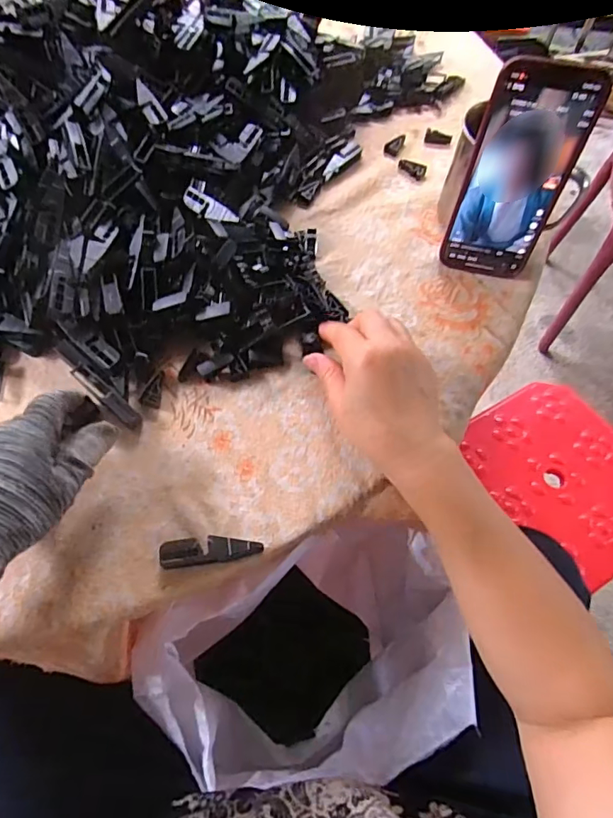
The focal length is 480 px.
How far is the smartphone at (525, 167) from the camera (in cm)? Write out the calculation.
Edge pixels: (563, 60), (480, 273)
True span parallel to the image plane ≈ 18.2 cm
Span in the image = sqrt((563 - 480)^2 + (273 - 60)^2) = 229 px
Depth = focal length * true span / span in the image = 480 * 18.2 / 229 = 38.1 cm
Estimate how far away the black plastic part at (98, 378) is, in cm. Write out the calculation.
Edge pixels: (61, 337), (133, 431)
True span parallel to the image plane ≈ 9.0 cm
Span in the image = sqrt((133 - 61)^2 + (431 - 337)^2) = 118 px
Depth = focal length * true span / span in the image = 480 * 9.0 / 118 = 36.6 cm
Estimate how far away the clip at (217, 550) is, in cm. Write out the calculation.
Edge pixels: (158, 557), (263, 544)
True span parallel to the image plane ≈ 6.9 cm
Span in the image = sqrt((263 - 158)^2 + (557 - 544)^2) = 106 px
Depth = focal length * true span / span in the image = 480 * 6.9 / 106 = 31.2 cm
